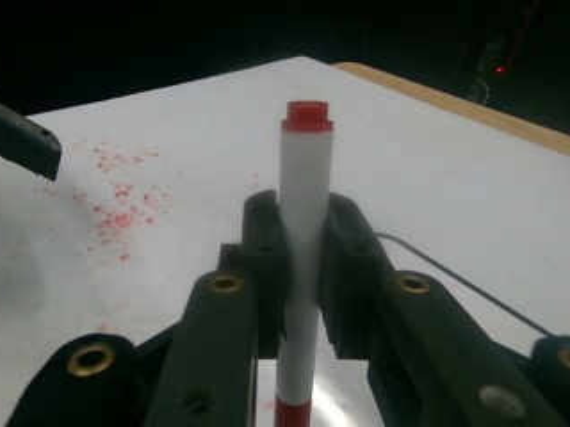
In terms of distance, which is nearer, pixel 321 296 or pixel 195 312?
pixel 195 312

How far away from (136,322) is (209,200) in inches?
3.88

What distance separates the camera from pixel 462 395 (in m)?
0.048

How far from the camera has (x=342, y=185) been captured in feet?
0.900

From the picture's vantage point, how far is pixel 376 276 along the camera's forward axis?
0.075 m

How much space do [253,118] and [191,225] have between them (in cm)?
15.5

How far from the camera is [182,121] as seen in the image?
33.7 cm

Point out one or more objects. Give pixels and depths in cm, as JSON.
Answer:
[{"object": "white marker", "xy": [303, 178], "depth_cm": 8.3}]

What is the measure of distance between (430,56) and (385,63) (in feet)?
0.498

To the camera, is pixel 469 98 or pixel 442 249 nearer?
pixel 442 249

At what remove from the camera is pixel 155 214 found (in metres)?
0.235

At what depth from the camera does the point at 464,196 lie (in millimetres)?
274

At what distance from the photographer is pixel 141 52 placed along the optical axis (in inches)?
36.14

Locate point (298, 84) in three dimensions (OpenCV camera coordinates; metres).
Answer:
(0.014, -0.142, 0.425)

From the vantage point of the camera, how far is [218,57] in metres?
1.116

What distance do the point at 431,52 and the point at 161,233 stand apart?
1.362 meters

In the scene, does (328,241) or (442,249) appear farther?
(442,249)

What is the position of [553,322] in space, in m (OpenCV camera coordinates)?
(0.129, 0.053, 0.192)
